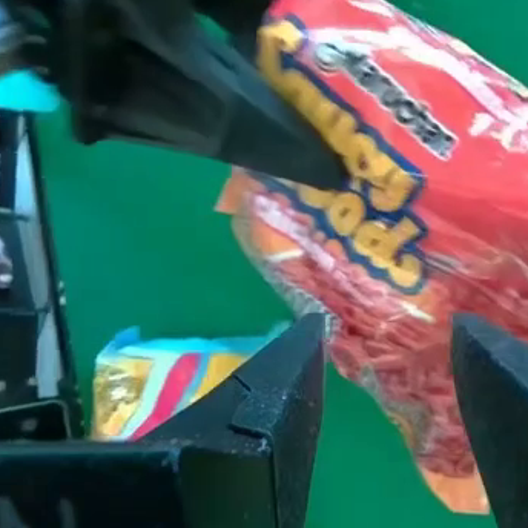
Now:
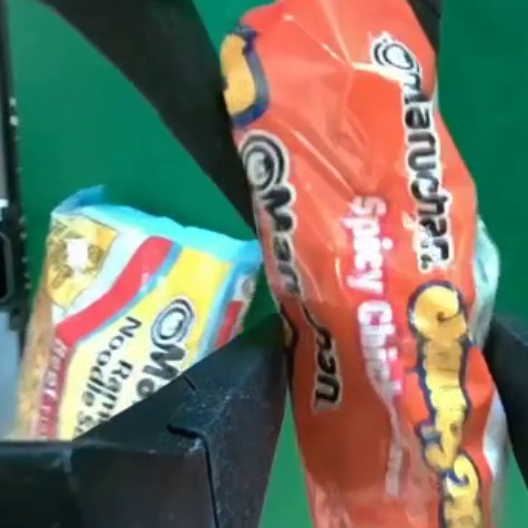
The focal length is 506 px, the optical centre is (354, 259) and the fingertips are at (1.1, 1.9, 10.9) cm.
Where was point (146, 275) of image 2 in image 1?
[182, 388]
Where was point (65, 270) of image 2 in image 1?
[111, 405]
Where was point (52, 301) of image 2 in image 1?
[104, 434]
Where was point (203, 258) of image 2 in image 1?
[229, 359]
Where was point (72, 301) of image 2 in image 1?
[121, 430]
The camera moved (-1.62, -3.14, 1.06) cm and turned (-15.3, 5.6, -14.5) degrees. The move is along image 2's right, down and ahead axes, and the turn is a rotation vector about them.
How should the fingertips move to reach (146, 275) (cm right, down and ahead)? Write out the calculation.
Match in image 1: (182, 388)
Lens distortion: small
Corrected for the turn = (182, 388) rotated by (15.3, -5.6, 14.5) degrees = (119, 200)
Disparity in y = 200 − 275 = -75 px
Pixels from centre = 200 − 259 = -59 px
Depth = (focal length × move down − pixels from centre × move ahead) / disparity = (506 × (-3.14) − (-59) × 1.06) / (-75) = (-1588.84 − (-62.54)) / (-75) = -1526.3 / (-75) = 20.4 cm
Right of the camera = (x − centre x) × depth / focal length = (146 − 354) × 20.4 / 506 = -8.4 cm
Down from the camera = (y − centre y) × depth / focal length = (275 − 259) × 20.4 / 506 = 0.6 cm
From the fingertips = (right, down, depth) − fingertips = (-8.4, 0.6, 20.4) − (1.1, 1.9, 10.9) = (-9.5, -1.3, 9.5) cm
Between the fingers? no
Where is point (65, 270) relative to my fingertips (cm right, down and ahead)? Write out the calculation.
Match in image 1: (111, 405)
Lens distortion: small
Corrected for the turn = (111, 405) rotated by (15.3, -5.6, 14.5) degrees = (41, 198)
Disparity in y = 198 − 270 = -72 px
Pixels from centre = 198 − 259 = -61 px
Depth = (focal length × move down − pixels from centre × move ahead) / disparity = (506 × (-3.14) − (-61) × 1.06) / (-72) = (-1588.84 − (-64.66)) / (-72) = -1524.18 / (-72) = 21.2 cm
Right of the camera ≈ -12.3 cm
Down from the camera ≈ 0.5 cm
From the fingertips = (right, down, depth) − fingertips = (-12.3, 0.5, 21.2) − (1.1, 1.9, 10.9) = (-13.4, -1.4, 10.3) cm
Between the fingers? no
